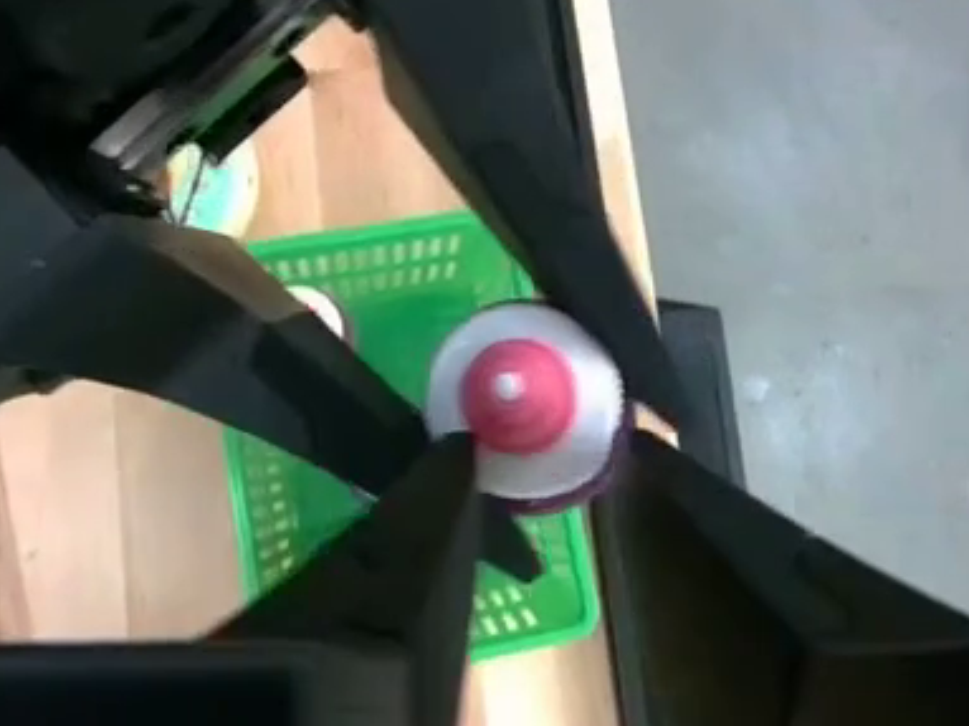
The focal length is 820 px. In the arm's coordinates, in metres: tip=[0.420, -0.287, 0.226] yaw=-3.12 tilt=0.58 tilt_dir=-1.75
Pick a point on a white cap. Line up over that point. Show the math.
White cap: pixel (567, 466)
Where the gripper would land: (565, 472)
Error right in the image ~ -0.001 m
Error up in the image ~ 0.000 m
Image right, in the arm's axes = (cos(yaw), sin(yaw)) = (cos(-3.12), sin(-3.12)) = (-1.000, -0.022)
Image up, in the arm's axes = (-sin(yaw), cos(yaw)) = (0.022, -1.000)
Move = error right * image right + error up * image up = -0.001 * (-1.000, -0.022) + 0.000 * (0.022, -1.000) = (0.001, 0.000) m
Target = tip + move = (0.420, -0.287) + (0.001, 0.000) = (0.421, -0.287) m
Length of the move = sqrt(0.001**2 + 0.000**2) = 0.001 m
Lined up already (within 0.02 m)? 0.001 < 0.02, so yes
